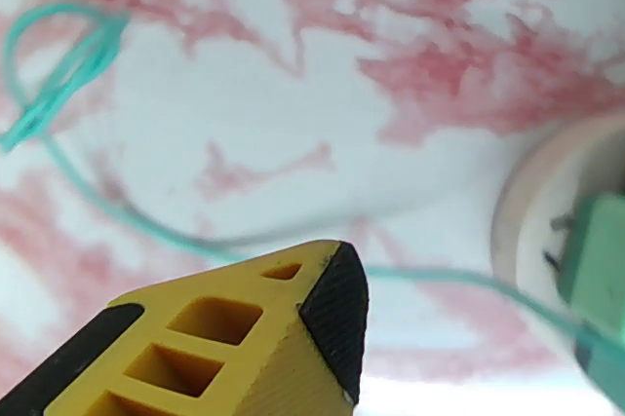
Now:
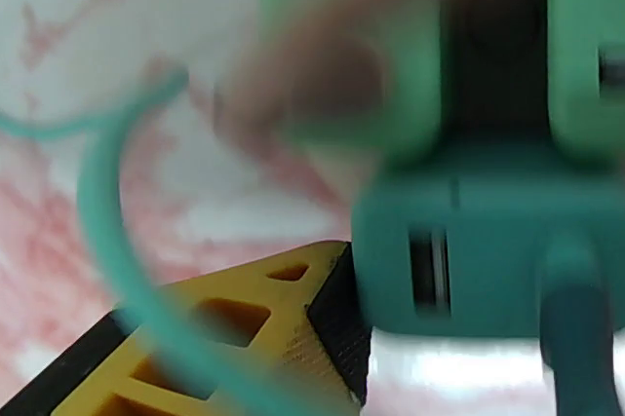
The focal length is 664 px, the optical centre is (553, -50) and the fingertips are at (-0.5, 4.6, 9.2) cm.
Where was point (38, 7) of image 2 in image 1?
[228, 149]
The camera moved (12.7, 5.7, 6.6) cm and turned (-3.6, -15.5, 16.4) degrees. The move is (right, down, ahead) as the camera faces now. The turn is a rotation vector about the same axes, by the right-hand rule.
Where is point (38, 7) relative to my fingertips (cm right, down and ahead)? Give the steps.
Match in image 1: (228, 149)
Lens distortion: too large to triangulate
Depth by eye ≈ 15.4 cm
Right of the camera ≈ -16.0 cm
Down from the camera ≈ 1.7 cm
From the fingertips = (right, down, depth) - fingertips = (-16.0, 1.7, 15.4) - (-0.5, 4.6, 9.2) = (-15.5, -2.9, 6.2) cm
Between the fingers? no
